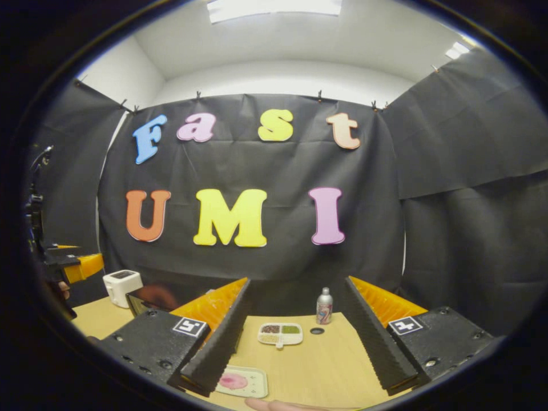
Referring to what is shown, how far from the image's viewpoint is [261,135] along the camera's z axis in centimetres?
92.2

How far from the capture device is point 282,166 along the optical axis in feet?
2.926

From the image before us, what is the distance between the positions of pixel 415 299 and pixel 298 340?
24.40 inches

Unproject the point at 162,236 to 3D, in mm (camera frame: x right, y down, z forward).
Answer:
(-570, 173, 795)

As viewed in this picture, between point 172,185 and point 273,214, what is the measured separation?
22.11 inches

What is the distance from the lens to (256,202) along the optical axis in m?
0.847

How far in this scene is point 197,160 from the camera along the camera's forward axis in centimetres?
88.9

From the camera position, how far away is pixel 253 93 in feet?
3.242

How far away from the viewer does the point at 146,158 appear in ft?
2.783

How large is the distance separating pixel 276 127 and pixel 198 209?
645mm

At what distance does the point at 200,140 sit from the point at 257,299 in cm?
98.3

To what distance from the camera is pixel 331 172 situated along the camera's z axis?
875 mm

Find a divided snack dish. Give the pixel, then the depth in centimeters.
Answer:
(281, 334), 51.3 centimeters

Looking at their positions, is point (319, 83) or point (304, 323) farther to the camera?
point (319, 83)

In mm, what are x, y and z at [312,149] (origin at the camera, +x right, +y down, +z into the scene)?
(194, -332, 893)

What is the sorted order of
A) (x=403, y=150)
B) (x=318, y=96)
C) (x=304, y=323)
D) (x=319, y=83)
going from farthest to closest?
(x=319, y=83), (x=318, y=96), (x=403, y=150), (x=304, y=323)

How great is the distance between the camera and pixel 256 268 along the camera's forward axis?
78.2cm
